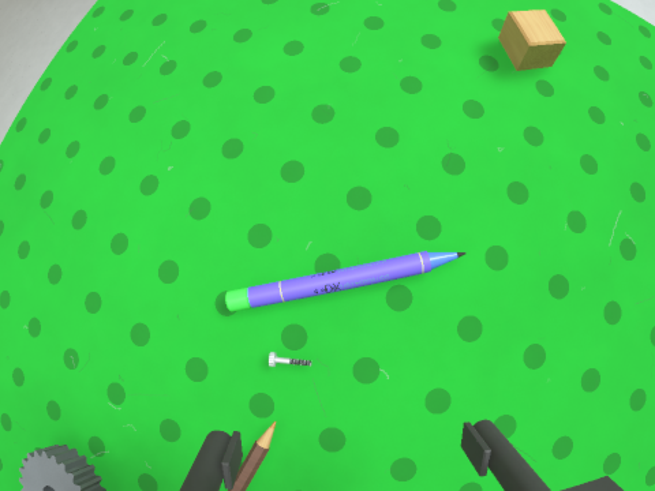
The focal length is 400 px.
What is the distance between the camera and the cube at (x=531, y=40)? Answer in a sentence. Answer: The distance between the lens and the cube at (x=531, y=40) is 18.9 cm.
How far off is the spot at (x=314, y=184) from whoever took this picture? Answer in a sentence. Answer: The distance from the camera to the spot at (x=314, y=184) is 21.0 cm.
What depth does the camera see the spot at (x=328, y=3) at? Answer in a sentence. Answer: The picture puts the spot at (x=328, y=3) at a depth of 23.9 cm.
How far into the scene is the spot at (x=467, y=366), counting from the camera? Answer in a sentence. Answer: Relative to the camera, the spot at (x=467, y=366) sits at a depth of 18.3 cm.
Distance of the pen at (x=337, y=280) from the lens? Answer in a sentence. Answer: The estimated depth of the pen at (x=337, y=280) from the camera is 18.8 cm.
